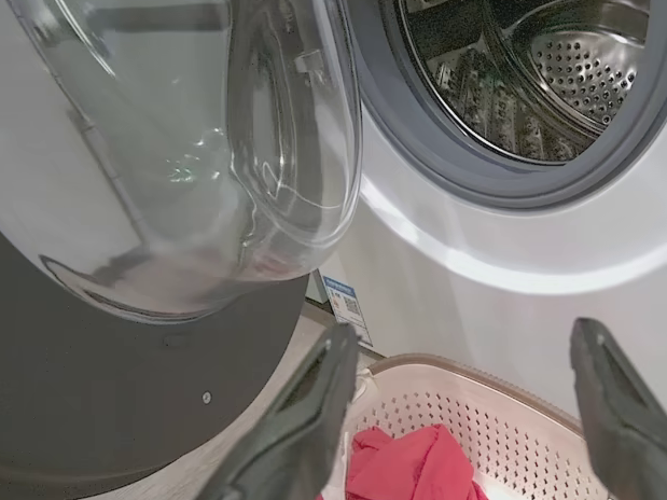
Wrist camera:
> Okay, point 404,237 versus point 620,254: which one's closer to the camera?
point 620,254
> Okay, point 393,75 versus point 647,196: which one's closer to the camera?
point 647,196
> Okay, point 456,330 versus point 617,198: which one's closer to the camera?
point 617,198
> What's the distance to point 414,308 from the camera position in centimeters?
64.2
> Between point 393,75 and point 647,196, what's the distance in centimeters?
28.3
> how far point 414,308 from point 620,254
[centimeters]
28.8
> I'm wondering how far point 617,198 is from point 456,330. [centimeters]
27.0
